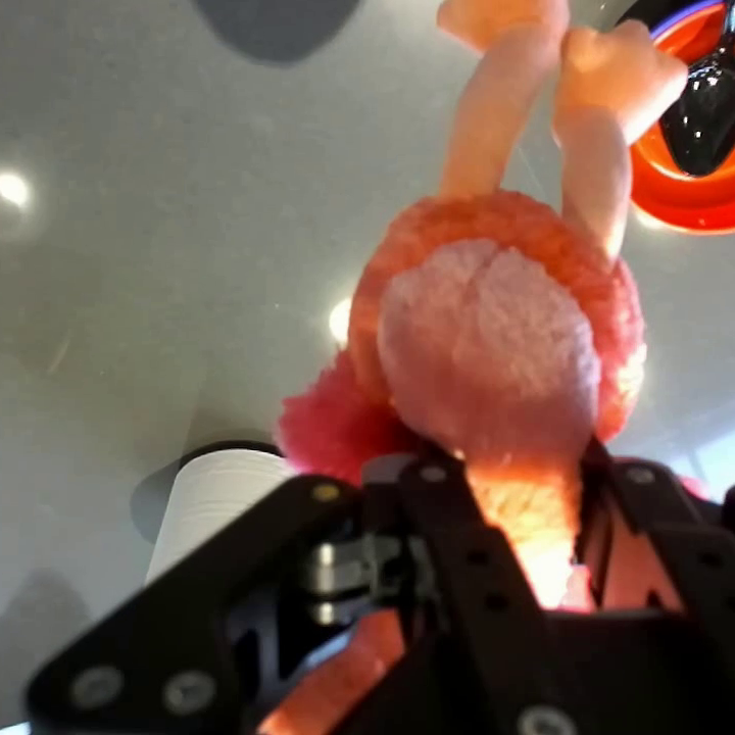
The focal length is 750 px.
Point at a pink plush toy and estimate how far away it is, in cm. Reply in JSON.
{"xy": [486, 365], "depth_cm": 14.5}
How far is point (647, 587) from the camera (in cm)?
10.4
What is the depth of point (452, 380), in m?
0.146
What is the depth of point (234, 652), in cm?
9.3
